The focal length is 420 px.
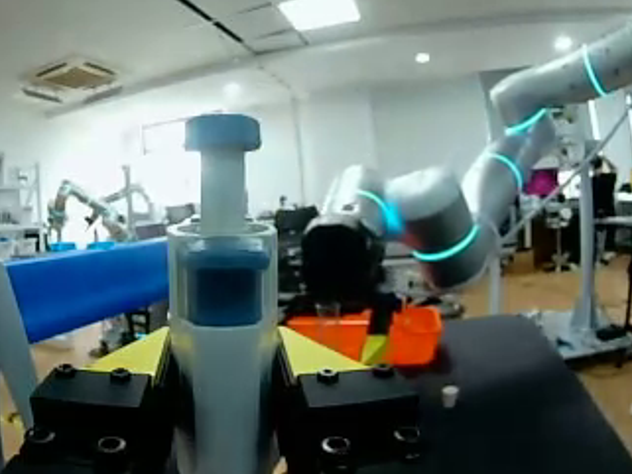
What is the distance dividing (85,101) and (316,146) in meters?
3.08

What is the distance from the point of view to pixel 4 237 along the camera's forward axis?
3.78m

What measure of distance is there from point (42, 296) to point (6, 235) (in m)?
4.78

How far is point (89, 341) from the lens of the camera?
3.00m

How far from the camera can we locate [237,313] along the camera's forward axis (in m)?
0.09

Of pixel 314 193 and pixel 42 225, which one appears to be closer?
pixel 42 225

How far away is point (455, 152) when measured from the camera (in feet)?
17.34

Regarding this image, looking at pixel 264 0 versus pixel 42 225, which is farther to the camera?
pixel 42 225

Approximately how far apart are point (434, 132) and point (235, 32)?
300.4 centimetres

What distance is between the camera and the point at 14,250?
388.0cm

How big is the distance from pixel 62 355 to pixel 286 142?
3981mm

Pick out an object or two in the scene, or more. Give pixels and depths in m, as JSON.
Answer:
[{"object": "pipette", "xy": [223, 351], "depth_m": 0.094}]

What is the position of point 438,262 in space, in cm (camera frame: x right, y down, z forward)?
(16.5, 3.7, 54.7)

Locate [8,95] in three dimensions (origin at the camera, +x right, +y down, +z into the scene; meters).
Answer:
(-3.586, -1.616, 3.752)

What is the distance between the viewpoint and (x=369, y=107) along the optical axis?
5.37 metres

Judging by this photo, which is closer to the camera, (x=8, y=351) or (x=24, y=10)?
(x=8, y=351)

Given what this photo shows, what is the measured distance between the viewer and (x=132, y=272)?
0.40 meters

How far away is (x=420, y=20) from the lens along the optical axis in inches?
142.44
